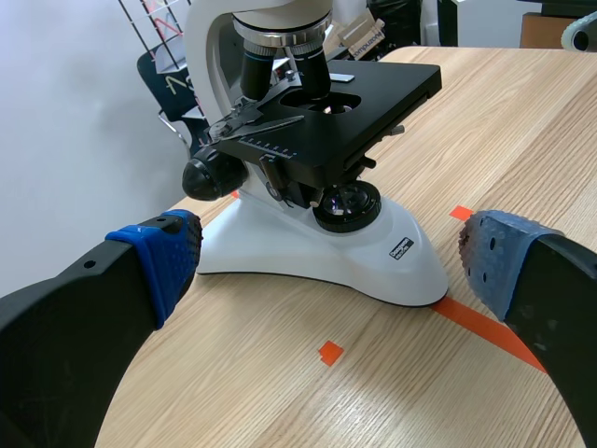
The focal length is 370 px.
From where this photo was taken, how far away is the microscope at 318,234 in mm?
Approximately 344 mm.
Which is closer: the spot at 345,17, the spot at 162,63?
The spot at 162,63, I think.
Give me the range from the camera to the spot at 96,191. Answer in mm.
The camera is 1293 mm from the spot at 96,191.
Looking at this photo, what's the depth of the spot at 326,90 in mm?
Somewhere near 295 mm.
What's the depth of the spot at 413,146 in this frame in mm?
About 527 mm.
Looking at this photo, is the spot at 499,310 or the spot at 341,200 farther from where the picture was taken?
The spot at 341,200 is more distant.
